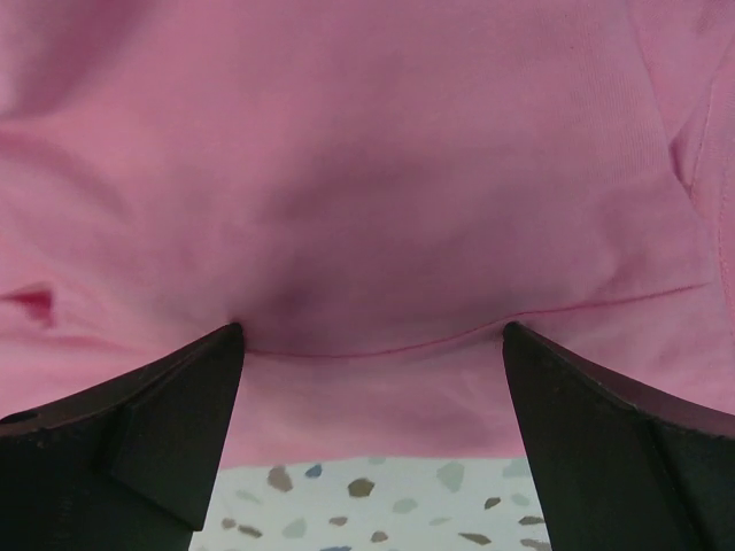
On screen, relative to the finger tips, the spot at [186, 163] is higher.
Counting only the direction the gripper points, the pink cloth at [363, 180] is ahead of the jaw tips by 0.9 inches.
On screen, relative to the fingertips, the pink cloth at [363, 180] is higher.
